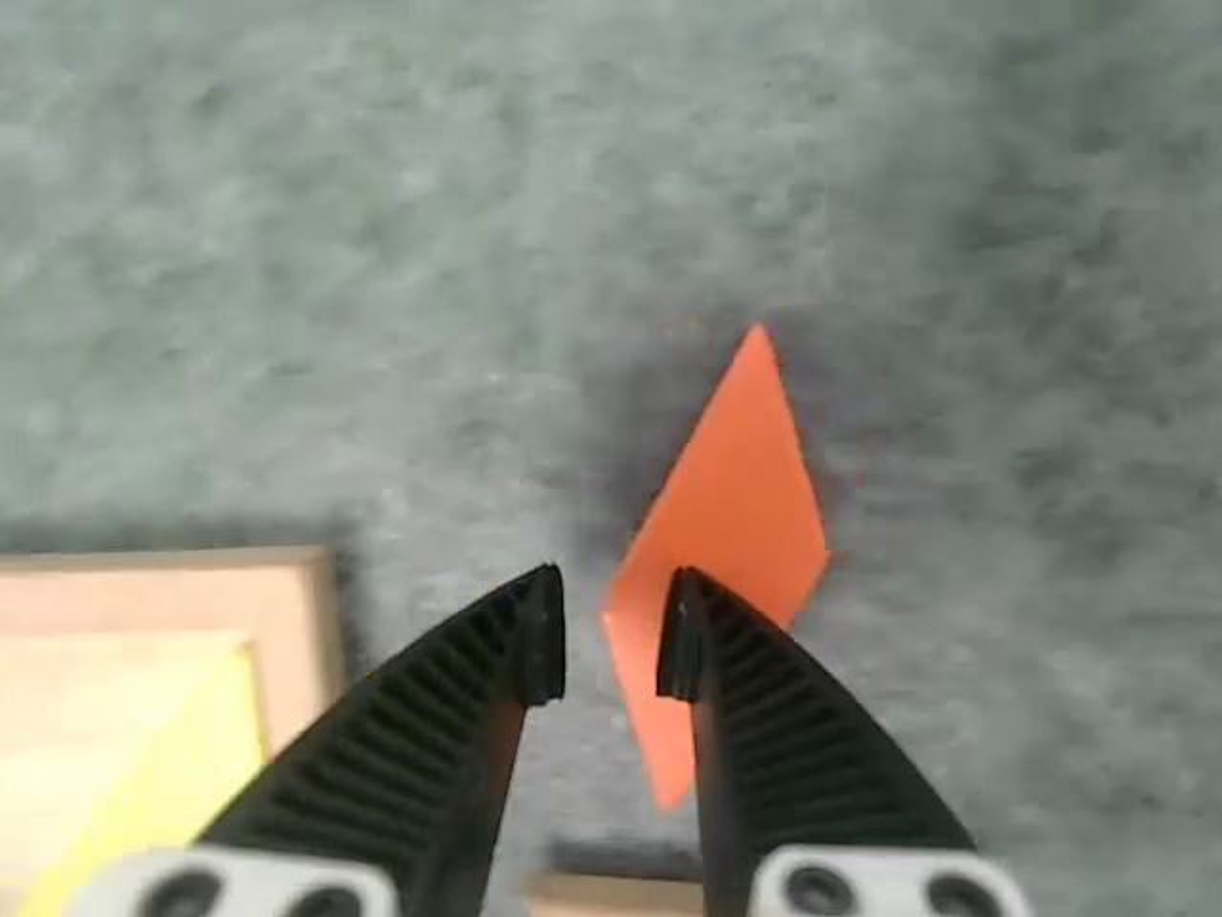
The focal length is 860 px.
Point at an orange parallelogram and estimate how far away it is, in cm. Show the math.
Position in the image: (734, 512)
Opposite edges: (640, 527), (795, 613)
Span in pixels = sqrt((795 - 640)**2 + (613 - 527)**2) = 177 px
Physical span ~ 2.7 cm
Distance from the camera = focal length * physical span / span in pixels = 860 * 2.7 / 177 = 13.1 cm
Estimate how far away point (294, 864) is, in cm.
7.4
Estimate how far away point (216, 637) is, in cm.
13.9
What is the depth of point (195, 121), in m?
0.13
